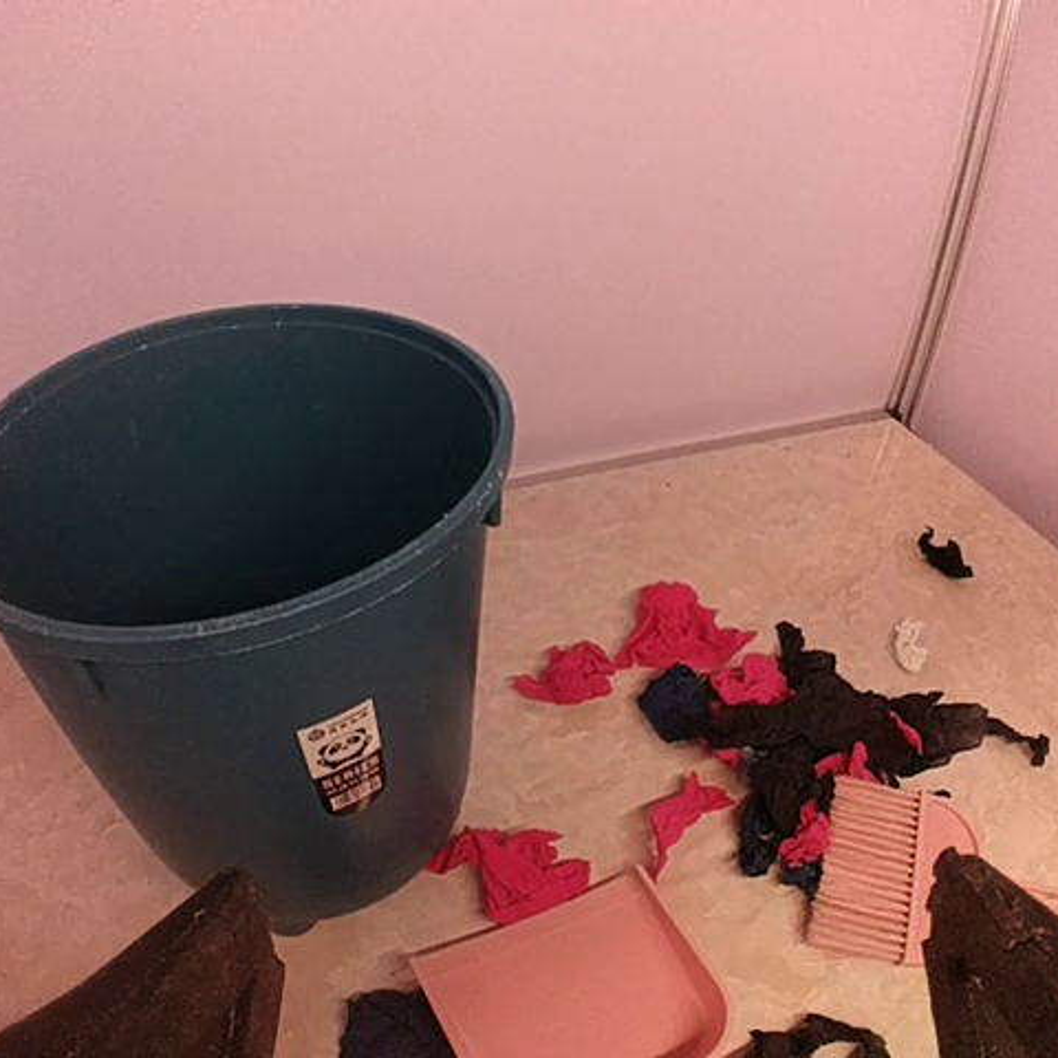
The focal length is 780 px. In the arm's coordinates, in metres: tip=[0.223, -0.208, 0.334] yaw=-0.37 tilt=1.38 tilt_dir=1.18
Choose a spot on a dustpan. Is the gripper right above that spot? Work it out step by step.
Dustpan: pixel (600, 975)
Where the gripper would land: below the picture
Offset right in the picture ≈ 0.038 m
Offset up in the picture ≈ 0.112 m
Picture right, in the arm's axes = (cos(yaw), sin(yaw)) = (cos(-0.37), sin(-0.37)) = (0.932, -0.362)
Picture up, in the arm's axes = (-sin(yaw), cos(yaw)) = (0.362, 0.932)
Move = offset right · picture right + offset up · picture up = 0.038 · (0.932, -0.362) + 0.112 · (0.362, 0.932) = (0.076, 0.091) m
Target = tip + move = (0.223, -0.208) + (0.076, 0.091) = (0.299, -0.117) m
Length of the move = √(0.076² + 0.091²) = 0.119 m
Lined up (within 0.02 m)? 0.119 ≥ 0.02, so no
